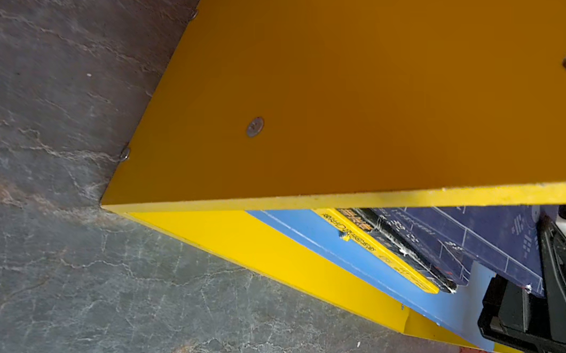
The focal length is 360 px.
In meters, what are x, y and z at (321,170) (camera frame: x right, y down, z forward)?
(0.016, -0.002, 0.138)

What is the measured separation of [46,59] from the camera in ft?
0.816

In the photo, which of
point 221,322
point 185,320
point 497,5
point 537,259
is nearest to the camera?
point 497,5

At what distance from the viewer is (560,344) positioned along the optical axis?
0.221 m

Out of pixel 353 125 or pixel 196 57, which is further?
pixel 196 57

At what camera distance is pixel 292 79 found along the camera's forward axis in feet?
0.589

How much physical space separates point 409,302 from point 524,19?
0.233 metres

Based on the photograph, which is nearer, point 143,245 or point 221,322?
point 143,245

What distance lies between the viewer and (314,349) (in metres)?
0.414

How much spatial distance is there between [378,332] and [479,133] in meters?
0.490

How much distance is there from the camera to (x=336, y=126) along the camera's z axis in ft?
0.471

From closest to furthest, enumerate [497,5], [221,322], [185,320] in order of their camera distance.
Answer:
[497,5] < [185,320] < [221,322]

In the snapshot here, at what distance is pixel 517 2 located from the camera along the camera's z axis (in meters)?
0.111

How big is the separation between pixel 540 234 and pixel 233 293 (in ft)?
0.832

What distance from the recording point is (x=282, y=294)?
15.10 inches

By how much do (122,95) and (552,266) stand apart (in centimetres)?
31.6

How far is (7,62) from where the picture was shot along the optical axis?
0.235 metres

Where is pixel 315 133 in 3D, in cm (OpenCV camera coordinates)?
(1.4, -1.7, 15.1)

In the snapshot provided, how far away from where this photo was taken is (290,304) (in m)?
0.391

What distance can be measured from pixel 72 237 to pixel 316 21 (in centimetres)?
19.8

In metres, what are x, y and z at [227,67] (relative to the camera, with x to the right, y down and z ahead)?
(-0.033, -0.064, 0.234)

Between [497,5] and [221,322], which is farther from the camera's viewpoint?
[221,322]

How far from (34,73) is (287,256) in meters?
0.247
